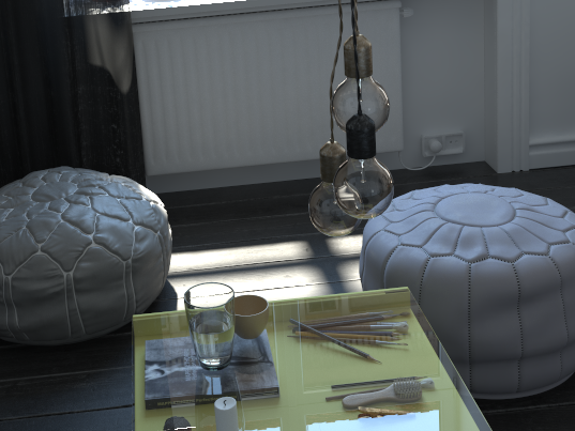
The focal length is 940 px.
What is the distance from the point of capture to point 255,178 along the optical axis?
375 cm

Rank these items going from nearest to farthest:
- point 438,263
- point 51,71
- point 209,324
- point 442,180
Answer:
point 209,324 < point 438,263 < point 51,71 < point 442,180

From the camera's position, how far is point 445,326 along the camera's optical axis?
2.34 m

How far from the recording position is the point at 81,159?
3353 mm

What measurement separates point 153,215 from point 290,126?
3.08ft

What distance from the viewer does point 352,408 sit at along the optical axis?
10659 millimetres

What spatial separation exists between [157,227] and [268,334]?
849 centimetres

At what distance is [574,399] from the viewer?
245cm

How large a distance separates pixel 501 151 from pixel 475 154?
0.52ft

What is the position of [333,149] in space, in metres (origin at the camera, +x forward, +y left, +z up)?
(1.27, -0.06, 0.09)

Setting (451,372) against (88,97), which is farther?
(451,372)

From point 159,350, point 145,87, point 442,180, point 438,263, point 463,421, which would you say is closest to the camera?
point 438,263

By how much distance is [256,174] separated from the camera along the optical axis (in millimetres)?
3745

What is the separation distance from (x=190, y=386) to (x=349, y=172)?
34.6 feet

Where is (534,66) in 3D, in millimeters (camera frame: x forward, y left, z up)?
(3620, -928, 562)

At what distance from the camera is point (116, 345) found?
2.72 meters

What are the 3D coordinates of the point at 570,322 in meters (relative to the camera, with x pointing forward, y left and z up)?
(2.38, -0.66, -0.24)

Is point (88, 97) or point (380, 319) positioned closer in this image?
point (88, 97)

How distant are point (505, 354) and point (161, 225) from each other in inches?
40.8

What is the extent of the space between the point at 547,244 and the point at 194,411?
9413mm

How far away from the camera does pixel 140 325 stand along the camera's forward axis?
38.6 feet

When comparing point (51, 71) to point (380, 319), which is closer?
point (51, 71)

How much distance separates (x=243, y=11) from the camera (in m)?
3.33
